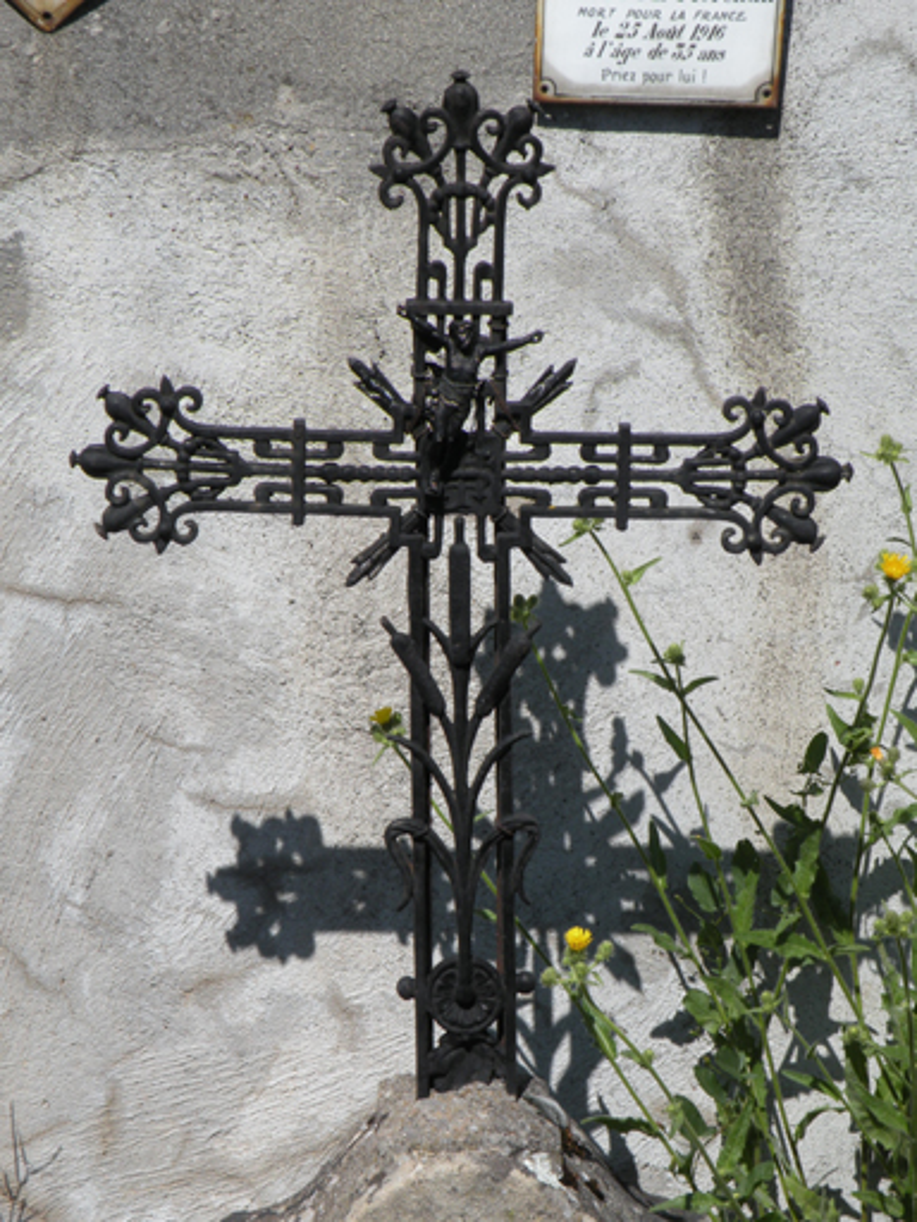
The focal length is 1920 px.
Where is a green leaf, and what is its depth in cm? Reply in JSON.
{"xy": [746, 886], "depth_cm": 138.3}
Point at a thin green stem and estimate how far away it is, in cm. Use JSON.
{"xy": [743, 953], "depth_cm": 135.3}
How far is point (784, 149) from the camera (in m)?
1.469
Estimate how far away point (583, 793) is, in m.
1.469
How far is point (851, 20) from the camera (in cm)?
146.6
